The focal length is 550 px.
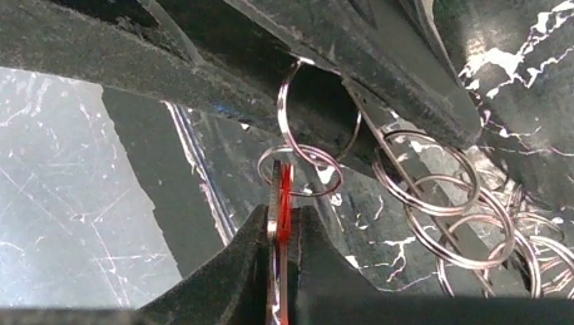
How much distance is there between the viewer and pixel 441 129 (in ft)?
0.355

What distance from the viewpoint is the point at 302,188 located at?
0.980ft

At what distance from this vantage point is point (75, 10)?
0.284ft

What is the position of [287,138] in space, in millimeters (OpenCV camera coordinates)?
(0, -5, 109)

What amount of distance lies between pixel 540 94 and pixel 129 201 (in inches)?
10.30

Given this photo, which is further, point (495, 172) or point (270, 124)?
point (495, 172)

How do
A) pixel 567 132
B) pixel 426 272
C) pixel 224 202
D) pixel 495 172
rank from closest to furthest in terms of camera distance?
pixel 567 132 → pixel 495 172 → pixel 426 272 → pixel 224 202

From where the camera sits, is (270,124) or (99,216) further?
(99,216)

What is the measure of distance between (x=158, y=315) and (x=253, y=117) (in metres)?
0.045

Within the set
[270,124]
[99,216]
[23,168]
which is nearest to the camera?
[270,124]

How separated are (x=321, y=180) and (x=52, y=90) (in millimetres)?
209

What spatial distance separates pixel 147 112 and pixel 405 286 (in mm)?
183

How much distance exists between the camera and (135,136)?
0.347 metres

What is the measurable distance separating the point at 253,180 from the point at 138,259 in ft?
0.395

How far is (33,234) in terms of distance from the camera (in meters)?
0.438

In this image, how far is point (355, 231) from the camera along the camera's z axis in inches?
11.24

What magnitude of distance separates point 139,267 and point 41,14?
31.7 cm

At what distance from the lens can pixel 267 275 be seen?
101mm

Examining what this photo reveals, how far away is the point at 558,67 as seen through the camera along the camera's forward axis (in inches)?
8.43

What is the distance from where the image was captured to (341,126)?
11.5 cm

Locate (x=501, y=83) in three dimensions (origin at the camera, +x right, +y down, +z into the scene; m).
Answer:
(0.092, -0.034, 0.227)

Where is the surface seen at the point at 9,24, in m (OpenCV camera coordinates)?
(-0.043, -0.021, 0.086)

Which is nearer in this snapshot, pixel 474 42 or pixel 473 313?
pixel 473 313
